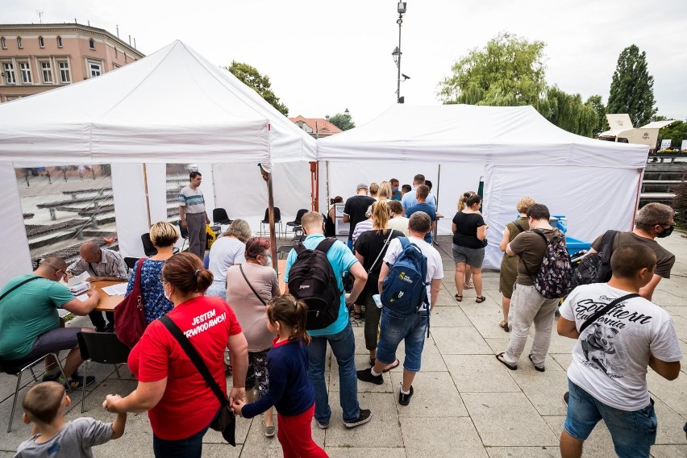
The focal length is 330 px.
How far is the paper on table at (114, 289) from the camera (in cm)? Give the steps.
Edges: (101, 288), (127, 288)
Real size ≈ 27.4 cm
Size in the image = 127 - 101 = 26 px
Depth = focal length * real size / size in the image = 330 * 27.4 / 26 = 347.8 cm
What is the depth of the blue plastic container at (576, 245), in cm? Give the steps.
Edges: (565, 238), (591, 246)
Real size ≈ 37.6 cm
Size in the image = sqrt((591 - 565)^2 + (246 - 238)^2) = 27 px
Depth = focal length * real size / size in the image = 330 * 37.6 / 27 = 459.6 cm
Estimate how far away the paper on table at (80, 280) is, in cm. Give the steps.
Edges: (67, 281), (89, 277)
Real size ≈ 25.6 cm
Size in the image = sqrt((89 - 67)^2 + (281 - 277)^2) = 22 px
Depth = focal length * real size / size in the image = 330 * 25.6 / 22 = 384.0 cm
